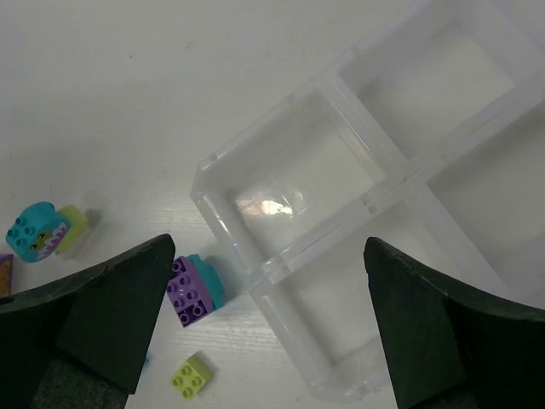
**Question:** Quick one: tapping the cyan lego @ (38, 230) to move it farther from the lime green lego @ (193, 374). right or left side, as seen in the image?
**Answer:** Right.

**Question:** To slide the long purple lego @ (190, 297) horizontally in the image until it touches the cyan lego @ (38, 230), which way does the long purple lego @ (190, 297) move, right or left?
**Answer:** Left.

